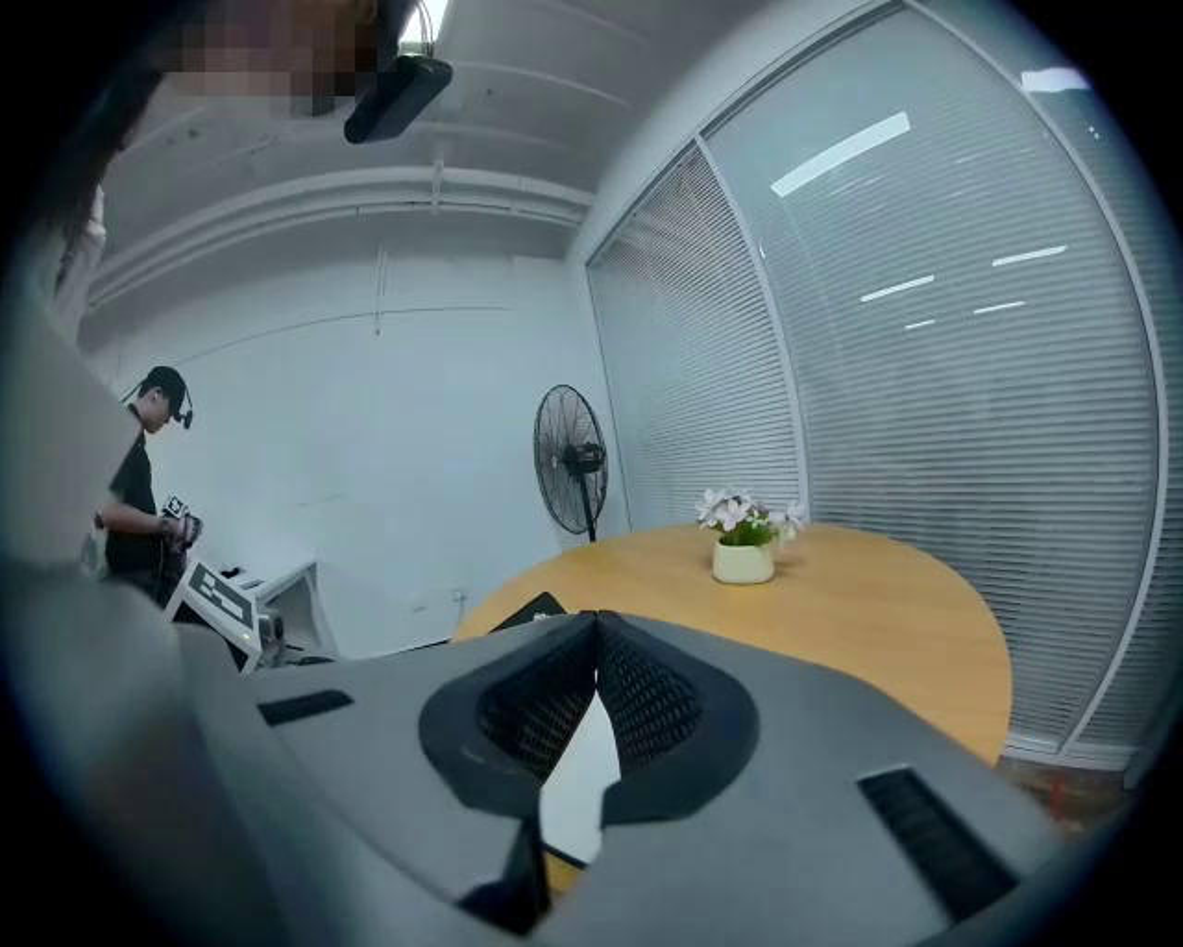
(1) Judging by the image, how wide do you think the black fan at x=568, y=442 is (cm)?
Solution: About 37.1 centimeters
